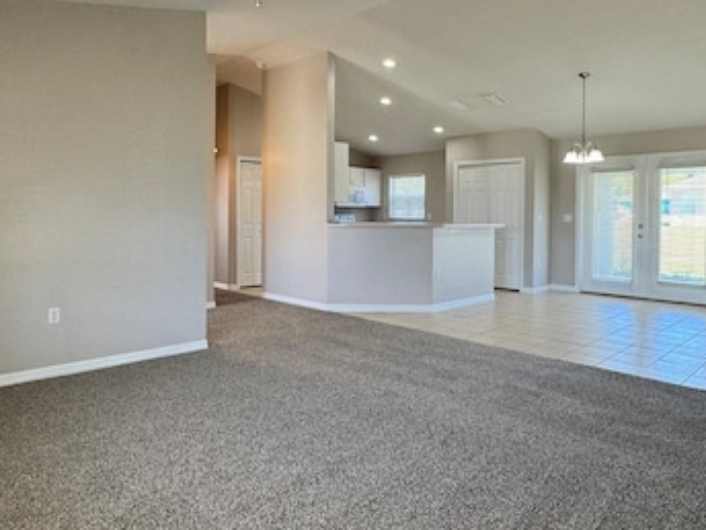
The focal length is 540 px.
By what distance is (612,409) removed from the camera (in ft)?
11.4

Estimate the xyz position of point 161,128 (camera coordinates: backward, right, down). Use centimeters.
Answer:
(-442, -158, -115)

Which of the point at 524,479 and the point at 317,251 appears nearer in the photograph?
the point at 524,479

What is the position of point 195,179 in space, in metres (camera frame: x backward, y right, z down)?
(-4.65, -1.35, -0.76)

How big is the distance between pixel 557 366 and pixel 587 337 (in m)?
1.29

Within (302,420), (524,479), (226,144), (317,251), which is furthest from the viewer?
(226,144)

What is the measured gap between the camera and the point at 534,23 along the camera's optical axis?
5105 millimetres

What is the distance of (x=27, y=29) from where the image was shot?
380cm

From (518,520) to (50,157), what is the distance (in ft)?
12.6

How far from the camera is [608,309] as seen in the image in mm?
7193

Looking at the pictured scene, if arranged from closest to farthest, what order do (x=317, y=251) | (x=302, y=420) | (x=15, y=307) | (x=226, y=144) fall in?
1. (x=302, y=420)
2. (x=15, y=307)
3. (x=317, y=251)
4. (x=226, y=144)

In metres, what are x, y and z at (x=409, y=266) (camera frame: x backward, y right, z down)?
(-6.95, 0.72, -0.02)

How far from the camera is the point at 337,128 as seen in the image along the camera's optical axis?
30.4 feet

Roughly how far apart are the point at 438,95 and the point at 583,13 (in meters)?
2.86

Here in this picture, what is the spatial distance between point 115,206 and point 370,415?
2.59 metres

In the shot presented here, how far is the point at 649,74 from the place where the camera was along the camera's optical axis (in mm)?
5816

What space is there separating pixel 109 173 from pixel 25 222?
0.69 metres

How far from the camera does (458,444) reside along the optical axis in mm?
2978

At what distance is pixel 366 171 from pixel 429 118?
7.79 feet

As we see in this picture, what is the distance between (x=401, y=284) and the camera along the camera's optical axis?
6972 mm

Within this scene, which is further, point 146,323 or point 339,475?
point 146,323

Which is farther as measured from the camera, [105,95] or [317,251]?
[317,251]

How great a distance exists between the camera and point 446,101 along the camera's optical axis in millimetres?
7667
